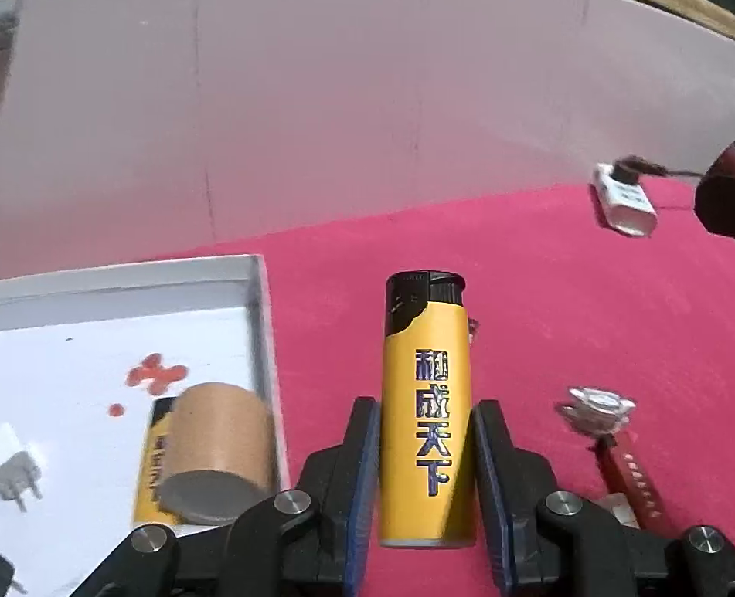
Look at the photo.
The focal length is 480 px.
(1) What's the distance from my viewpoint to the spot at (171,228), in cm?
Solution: About 38.6 cm.
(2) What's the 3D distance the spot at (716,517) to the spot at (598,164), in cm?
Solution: About 45.6 cm.
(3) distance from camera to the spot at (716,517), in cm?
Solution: About 18.8 cm.
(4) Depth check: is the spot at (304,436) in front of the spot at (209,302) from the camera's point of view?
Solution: Yep.
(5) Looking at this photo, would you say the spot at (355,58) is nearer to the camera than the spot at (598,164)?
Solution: Yep.
